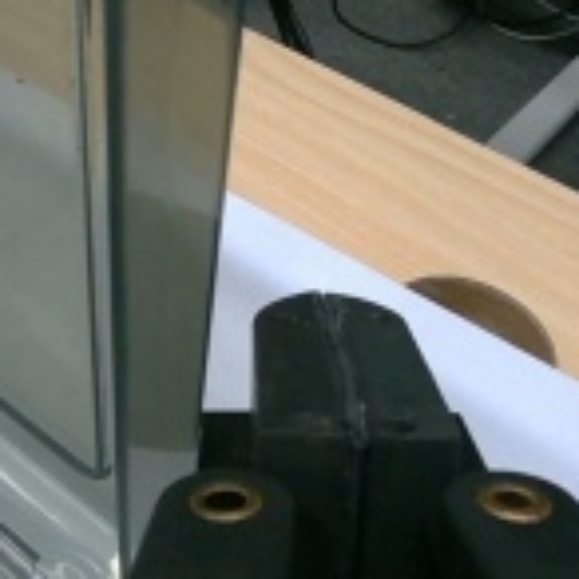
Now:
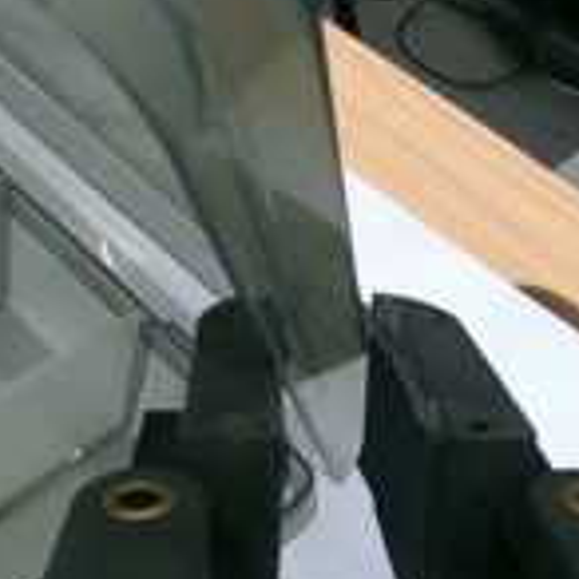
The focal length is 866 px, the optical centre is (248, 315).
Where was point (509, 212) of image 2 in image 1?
[413, 190]
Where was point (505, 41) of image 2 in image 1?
out of view
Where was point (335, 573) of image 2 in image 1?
out of view
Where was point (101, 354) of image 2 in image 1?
out of view
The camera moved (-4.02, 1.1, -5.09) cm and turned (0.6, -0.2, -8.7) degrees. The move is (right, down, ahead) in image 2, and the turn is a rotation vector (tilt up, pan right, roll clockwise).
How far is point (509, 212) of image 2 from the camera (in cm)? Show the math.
In image 1: (413, 190)
Lens distortion: small
Corrected for the turn = (413, 190) rotated by (-0.6, 0.2, 8.7) degrees = (432, 226)
Disparity in x = 432 − 509 = -77 px
Pixels from centre = 432 − 248 = 184 px
Depth = (focal length × move right − pixels from centre × move ahead) ÷ disparity = (866 × (-4.02) − 184 × (-5.09)) ÷ (-77) = (-3481.32 − (-936.56)) ÷ (-77) = -2544.76 ÷ (-77) = 33.0 cm
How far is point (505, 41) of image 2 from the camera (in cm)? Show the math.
In image 1: out of view, so can't triangulate
Estimated depth ≈ 174.0 cm
